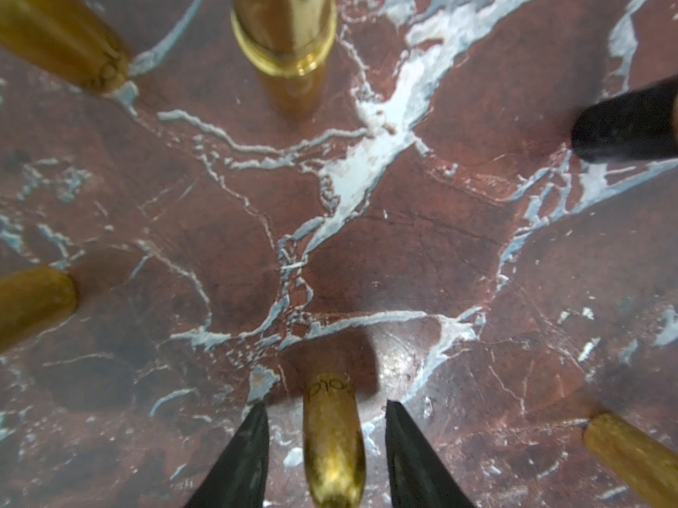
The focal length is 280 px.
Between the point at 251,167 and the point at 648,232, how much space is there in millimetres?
145

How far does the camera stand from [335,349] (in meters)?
0.103

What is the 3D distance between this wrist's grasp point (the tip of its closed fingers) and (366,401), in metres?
0.019

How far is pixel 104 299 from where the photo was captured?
0.091 m

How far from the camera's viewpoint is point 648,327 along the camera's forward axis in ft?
0.385

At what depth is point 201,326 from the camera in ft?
0.315

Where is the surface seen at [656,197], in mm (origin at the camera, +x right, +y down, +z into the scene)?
(115, -19, 108)

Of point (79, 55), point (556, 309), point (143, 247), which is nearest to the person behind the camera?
point (79, 55)

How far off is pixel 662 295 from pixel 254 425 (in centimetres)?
15.7

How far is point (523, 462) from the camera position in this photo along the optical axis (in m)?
0.121

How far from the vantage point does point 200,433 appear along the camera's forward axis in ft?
0.336

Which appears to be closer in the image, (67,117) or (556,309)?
(67,117)

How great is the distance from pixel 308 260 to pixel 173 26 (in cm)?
7.6

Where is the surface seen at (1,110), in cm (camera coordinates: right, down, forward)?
(-9.9, -3.9, 7.9)

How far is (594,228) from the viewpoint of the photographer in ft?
0.353

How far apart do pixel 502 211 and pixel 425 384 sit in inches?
2.58

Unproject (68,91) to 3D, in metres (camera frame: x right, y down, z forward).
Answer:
(-0.080, -0.045, 0.080)

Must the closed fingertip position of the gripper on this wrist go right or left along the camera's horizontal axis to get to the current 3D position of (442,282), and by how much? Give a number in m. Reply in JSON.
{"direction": "right", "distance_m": 0.041}

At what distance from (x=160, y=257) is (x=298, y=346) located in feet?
0.178

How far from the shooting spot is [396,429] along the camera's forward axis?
83mm

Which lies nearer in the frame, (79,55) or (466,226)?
(79,55)

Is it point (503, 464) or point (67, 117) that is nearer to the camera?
point (67, 117)

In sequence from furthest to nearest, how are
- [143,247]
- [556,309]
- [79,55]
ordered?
[556,309]
[143,247]
[79,55]

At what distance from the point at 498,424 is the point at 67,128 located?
0.589 feet

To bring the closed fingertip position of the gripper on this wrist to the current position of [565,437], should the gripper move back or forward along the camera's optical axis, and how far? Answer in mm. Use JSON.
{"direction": "forward", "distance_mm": 27}

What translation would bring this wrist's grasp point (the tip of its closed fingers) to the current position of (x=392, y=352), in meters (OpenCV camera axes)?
(0.024, -0.016, 0.011)

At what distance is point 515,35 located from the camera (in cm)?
9.3
